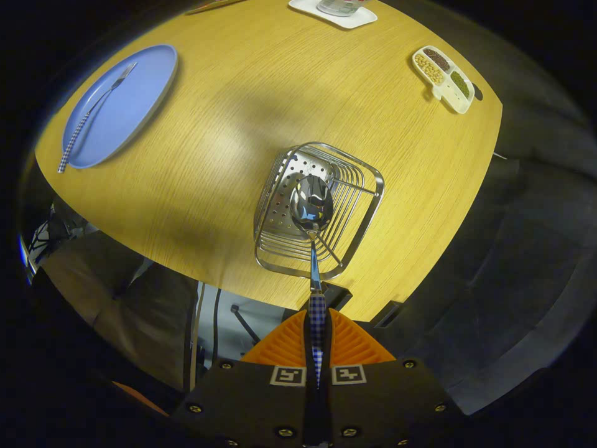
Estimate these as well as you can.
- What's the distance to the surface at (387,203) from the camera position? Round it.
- The distance from the camera to the surface at (387,203) is 27 centimetres.
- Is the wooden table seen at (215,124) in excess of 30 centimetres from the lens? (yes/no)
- No.
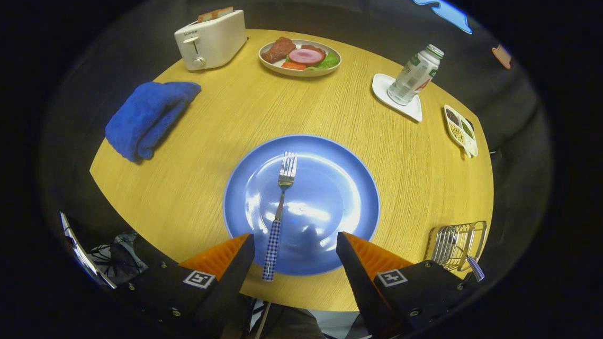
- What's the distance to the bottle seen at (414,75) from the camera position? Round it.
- The distance from the camera to the bottle seen at (414,75) is 24 centimetres.
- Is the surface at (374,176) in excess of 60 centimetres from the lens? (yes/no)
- No.
